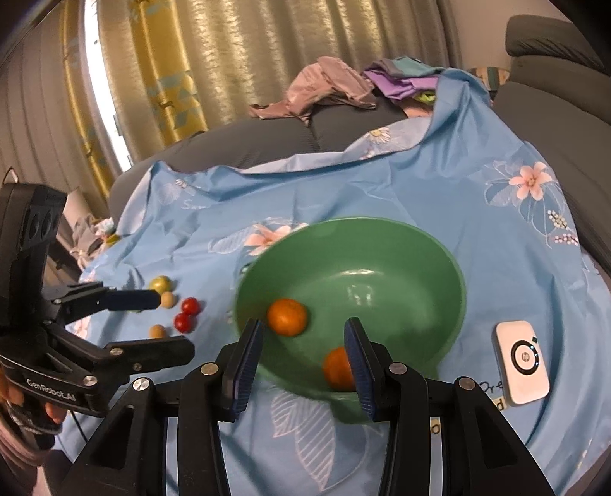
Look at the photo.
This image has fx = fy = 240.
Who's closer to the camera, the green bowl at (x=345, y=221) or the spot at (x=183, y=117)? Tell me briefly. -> The green bowl at (x=345, y=221), by the look of it.
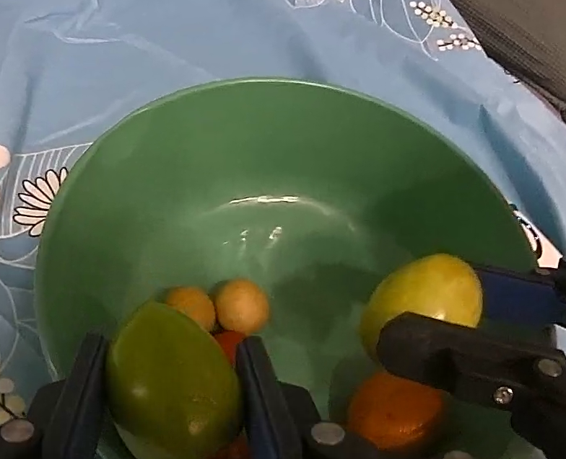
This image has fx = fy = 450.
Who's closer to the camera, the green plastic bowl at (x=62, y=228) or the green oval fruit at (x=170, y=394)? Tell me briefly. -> The green oval fruit, by the look of it.
